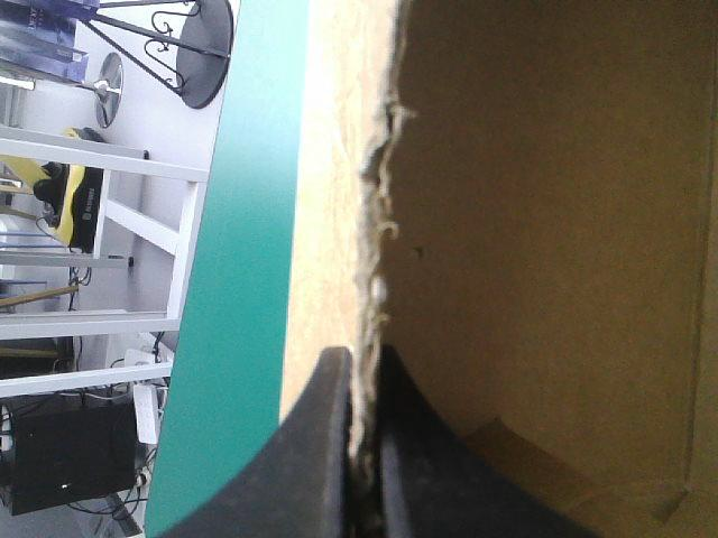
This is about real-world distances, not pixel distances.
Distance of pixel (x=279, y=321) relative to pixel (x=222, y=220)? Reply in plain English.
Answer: Pixel (x=279, y=321) lies at a distance from pixel (x=222, y=220) of about 0.14 m.
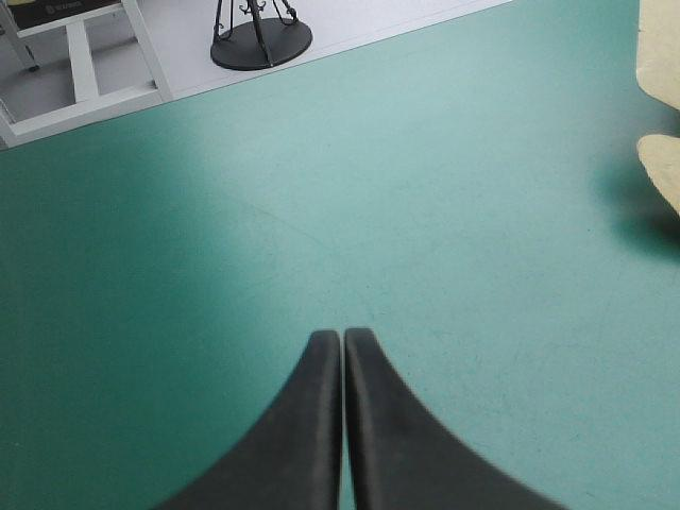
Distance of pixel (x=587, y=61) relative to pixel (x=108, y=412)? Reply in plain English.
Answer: Pixel (x=587, y=61) lies at a distance from pixel (x=108, y=412) of about 0.55 m.
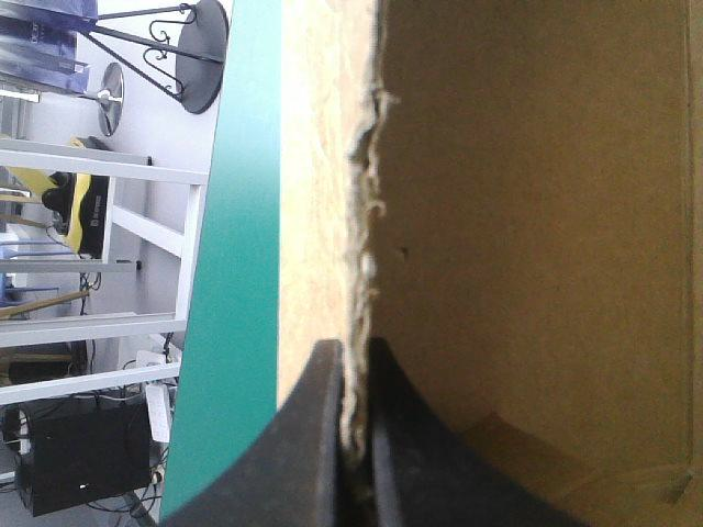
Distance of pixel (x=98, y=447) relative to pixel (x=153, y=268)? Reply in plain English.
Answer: Pixel (x=98, y=447) lies at a distance from pixel (x=153, y=268) of about 0.98 m.
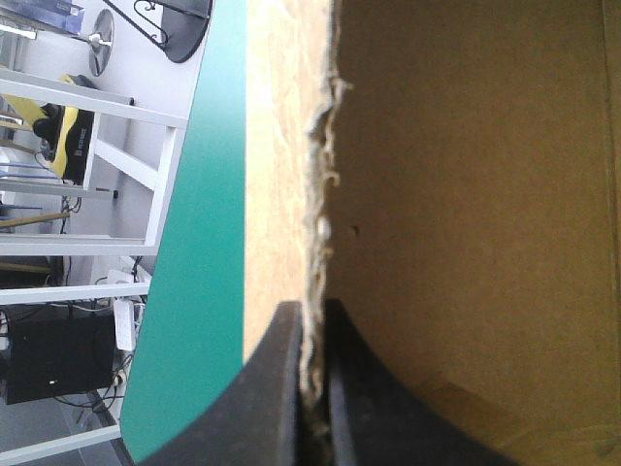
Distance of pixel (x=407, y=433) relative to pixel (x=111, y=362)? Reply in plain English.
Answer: Pixel (x=407, y=433) lies at a distance from pixel (x=111, y=362) of about 2.92 m.
